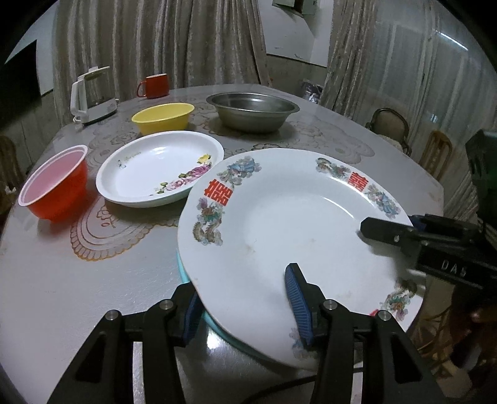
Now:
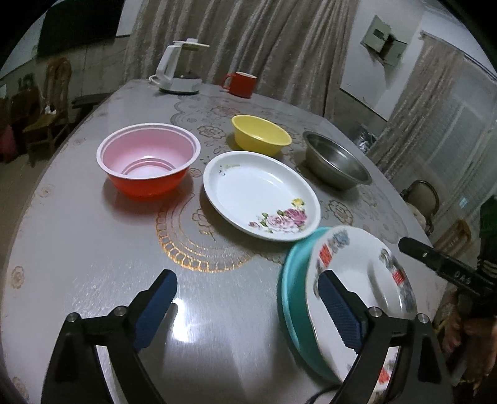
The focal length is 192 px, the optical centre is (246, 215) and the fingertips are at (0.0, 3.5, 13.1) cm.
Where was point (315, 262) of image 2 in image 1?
[196, 202]
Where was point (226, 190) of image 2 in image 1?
[125, 179]
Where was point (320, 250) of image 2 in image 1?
[206, 188]
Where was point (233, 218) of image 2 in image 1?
[125, 199]
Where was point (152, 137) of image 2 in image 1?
[59, 165]
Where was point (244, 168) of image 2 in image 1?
[145, 152]
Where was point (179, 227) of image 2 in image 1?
[86, 229]
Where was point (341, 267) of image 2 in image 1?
[251, 197]
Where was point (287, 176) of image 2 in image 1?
[190, 140]
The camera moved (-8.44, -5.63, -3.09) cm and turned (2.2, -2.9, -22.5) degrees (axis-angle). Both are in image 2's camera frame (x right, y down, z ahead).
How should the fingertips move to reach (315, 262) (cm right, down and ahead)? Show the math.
Same point in image 1: (196, 202)
Lens distortion: small
With the camera's turn undone = (196, 202) rotated by (-2.2, 2.9, 22.5) degrees = (213, 193)
Shift in x = 213 - 315 = -102 px
Pixels from centre = 213 - 246 = -33 px
Depth = (focal length * move right - pixels from centre * move ahead) / shift = (192 * (-8.44) - (-33) * (-3.09)) / (-102) = (-1620.48 - 101.97) / (-102) = -1722.45 / (-102) = 16.9 cm
Right of the camera: about 6.5 cm
Down from the camera: about 4.3 cm
Offset = (right, down, depth) - fingertips = (6.5, 4.3, 16.9) - (0.0, 3.5, 13.1) = (6.5, 0.8, 3.8) cm
Between the fingers? no
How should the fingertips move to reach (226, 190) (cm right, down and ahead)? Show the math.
Same point in image 1: (125, 179)
Lens distortion: too large to triangulate
Depth by eye: about 23.4 cm
Right of the camera: about -2.5 cm
Down from the camera: about -3.2 cm
Offset = (right, down, depth) - fingertips = (-2.5, -3.2, 23.4) - (0.0, 3.5, 13.1) = (-2.5, -6.7, 10.3) cm
Between the fingers? no
